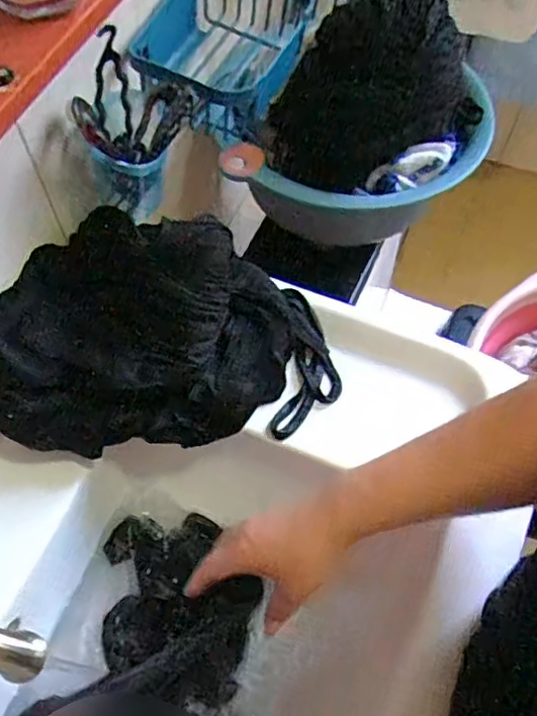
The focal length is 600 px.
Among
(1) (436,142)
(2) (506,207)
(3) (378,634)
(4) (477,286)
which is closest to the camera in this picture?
(3) (378,634)

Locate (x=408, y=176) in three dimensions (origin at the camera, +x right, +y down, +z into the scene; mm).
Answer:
(144, -183, 670)

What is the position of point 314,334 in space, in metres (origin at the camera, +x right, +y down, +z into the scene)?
(0.039, -0.016, 0.550)

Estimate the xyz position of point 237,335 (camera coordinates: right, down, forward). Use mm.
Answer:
(-29, -15, 532)

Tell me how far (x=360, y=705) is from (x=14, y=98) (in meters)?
0.462

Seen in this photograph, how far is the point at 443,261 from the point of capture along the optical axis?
1.970 metres

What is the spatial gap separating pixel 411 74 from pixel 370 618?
580mm

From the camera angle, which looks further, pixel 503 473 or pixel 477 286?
pixel 477 286

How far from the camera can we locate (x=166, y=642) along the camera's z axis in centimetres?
49.9

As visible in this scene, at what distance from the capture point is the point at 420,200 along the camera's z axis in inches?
25.83

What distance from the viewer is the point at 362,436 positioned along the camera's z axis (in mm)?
564

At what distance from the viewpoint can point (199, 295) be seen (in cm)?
52.9

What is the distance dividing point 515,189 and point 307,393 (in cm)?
146.0

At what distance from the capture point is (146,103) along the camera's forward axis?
1.880 feet

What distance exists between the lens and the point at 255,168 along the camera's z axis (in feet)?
2.173

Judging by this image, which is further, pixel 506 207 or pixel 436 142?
pixel 506 207

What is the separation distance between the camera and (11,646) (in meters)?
0.327

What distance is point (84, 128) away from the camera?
518 mm

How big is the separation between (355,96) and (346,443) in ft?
1.363

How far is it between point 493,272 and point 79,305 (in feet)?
5.689

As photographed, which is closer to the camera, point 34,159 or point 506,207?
point 34,159

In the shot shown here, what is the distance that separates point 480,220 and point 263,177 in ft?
4.445

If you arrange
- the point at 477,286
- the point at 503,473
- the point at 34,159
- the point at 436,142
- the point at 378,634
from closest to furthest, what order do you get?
the point at 503,473
the point at 378,634
the point at 34,159
the point at 436,142
the point at 477,286
